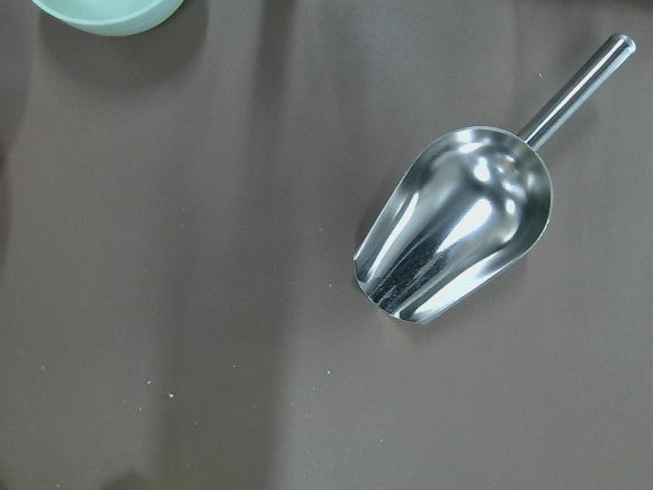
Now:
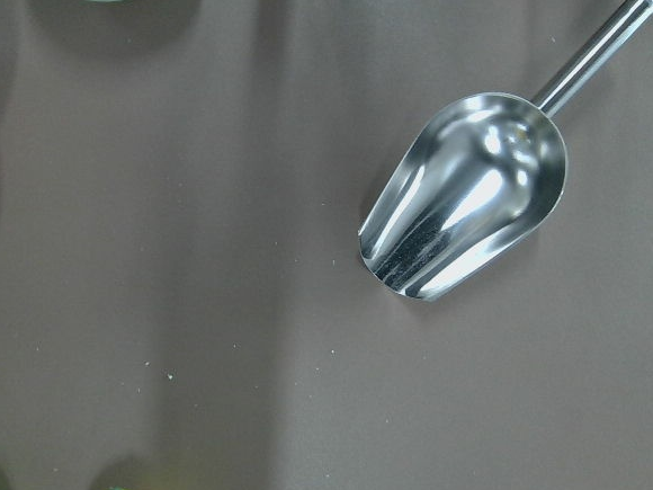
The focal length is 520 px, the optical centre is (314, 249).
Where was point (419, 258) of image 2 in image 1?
[412, 282]
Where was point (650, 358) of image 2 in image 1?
[635, 380]
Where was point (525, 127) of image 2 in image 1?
[513, 159]
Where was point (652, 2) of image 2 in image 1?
[631, 43]
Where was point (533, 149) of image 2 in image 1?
[520, 179]
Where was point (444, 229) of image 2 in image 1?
[436, 254]
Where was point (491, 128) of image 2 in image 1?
[481, 159]
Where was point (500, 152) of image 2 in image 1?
[489, 181]
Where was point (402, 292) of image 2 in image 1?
[396, 315]
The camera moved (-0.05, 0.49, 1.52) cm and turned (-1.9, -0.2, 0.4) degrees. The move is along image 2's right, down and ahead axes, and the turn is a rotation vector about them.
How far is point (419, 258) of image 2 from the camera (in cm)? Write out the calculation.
Same point in image 1: (412, 282)
Lens distortion: small
Without the rotation = (412, 282) rotated by (1.9, 0.2, -0.4) degrees = (414, 264)
Disparity in y = 264 - 258 = 6 px, too small to triangulate
Depth by eye ≈ 35.4 cm
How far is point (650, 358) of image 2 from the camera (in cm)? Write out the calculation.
Same point in image 1: (635, 380)
Lens distortion: small
Without the rotation = (635, 380) rotated by (1.9, 0.2, -0.4) degrees = (636, 360)
Disparity in x = 636 - 650 = -14 px
Pixels from centre = 636 - 314 = 322 px
Depth = (focal length × move right - pixels from centre × move ahead) / disparity = (520 × (-0.05) - 322 × 1.52) / (-14) = (-26 - 489.44) / (-14) = -515.44 / (-14) = 36.8 cm
